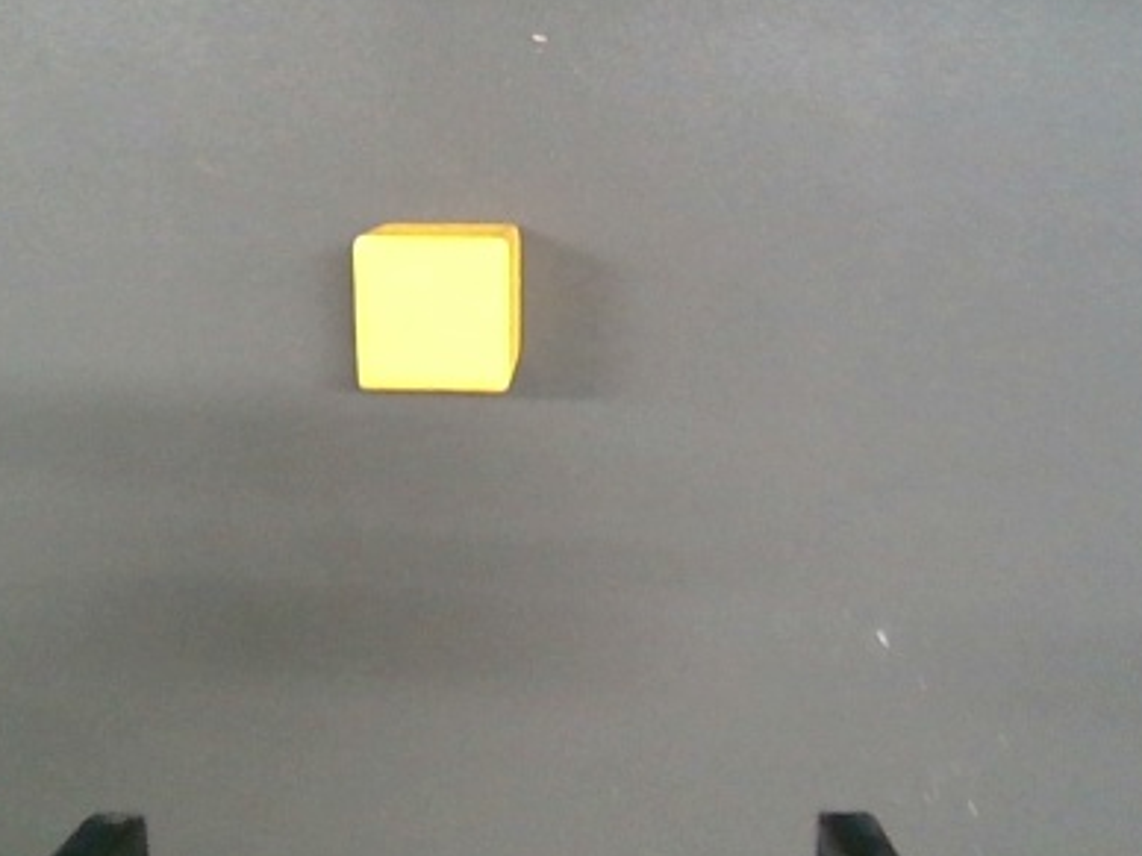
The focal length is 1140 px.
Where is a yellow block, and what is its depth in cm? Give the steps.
Pixel: (440, 283)
Opposite edges: (437, 225), (437, 389)
Apparent size = 389 - 225 = 164 px
Physical size: about 5.3 cm
Depth = focal length * physical size / apparent size = 1140 * 5.3 / 164 = 36.8 cm
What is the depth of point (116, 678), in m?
0.462
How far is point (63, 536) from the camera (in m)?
0.448
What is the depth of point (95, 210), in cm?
41.4
